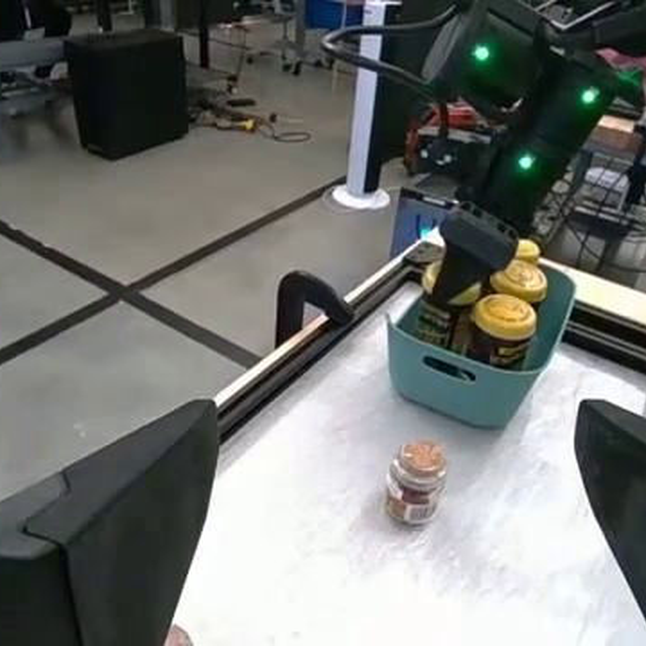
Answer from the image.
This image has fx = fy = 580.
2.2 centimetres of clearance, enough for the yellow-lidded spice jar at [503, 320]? No.
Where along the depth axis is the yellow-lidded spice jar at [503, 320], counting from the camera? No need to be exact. 47 centimetres.
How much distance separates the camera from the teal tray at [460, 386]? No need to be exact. 50 centimetres.
